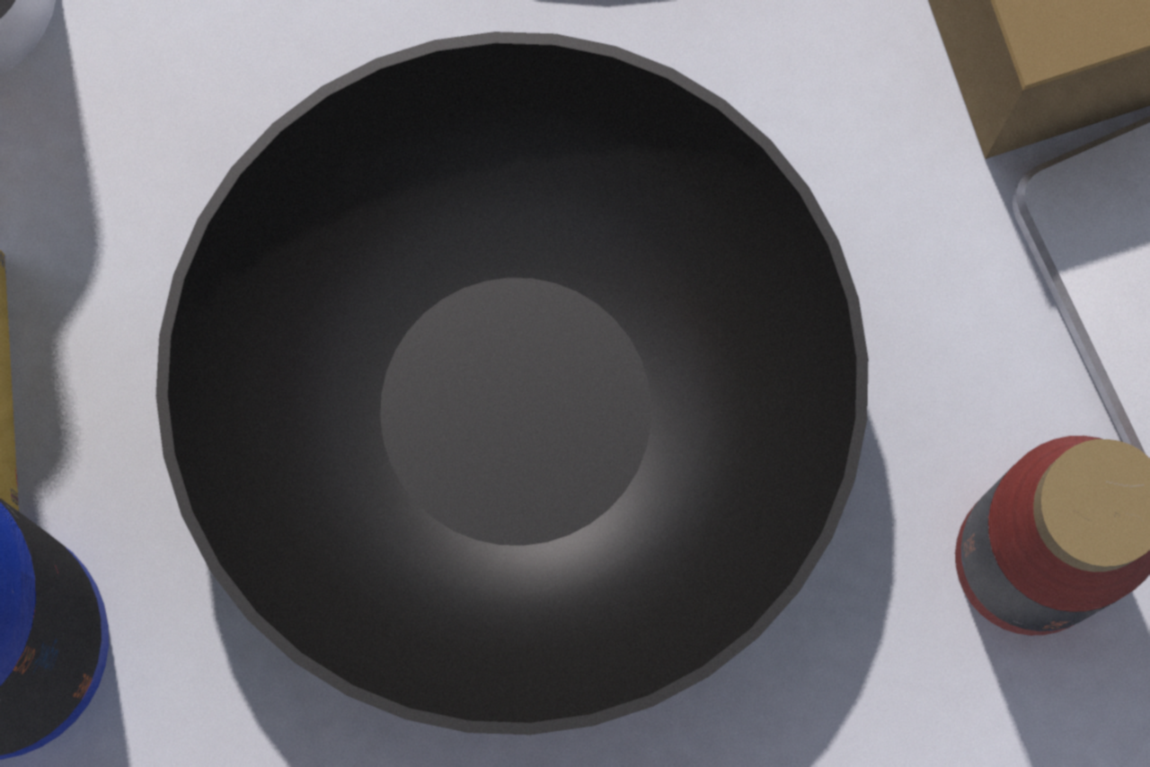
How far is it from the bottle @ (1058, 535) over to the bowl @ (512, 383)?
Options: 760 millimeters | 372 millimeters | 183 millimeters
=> 183 millimeters
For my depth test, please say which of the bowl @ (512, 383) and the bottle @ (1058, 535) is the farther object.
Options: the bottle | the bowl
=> the bowl
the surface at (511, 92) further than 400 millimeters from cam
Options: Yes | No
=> Yes
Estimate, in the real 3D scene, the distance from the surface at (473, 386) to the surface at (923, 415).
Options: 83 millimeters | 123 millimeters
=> 123 millimeters
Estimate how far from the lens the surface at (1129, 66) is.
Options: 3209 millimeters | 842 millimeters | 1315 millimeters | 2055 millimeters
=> 842 millimeters
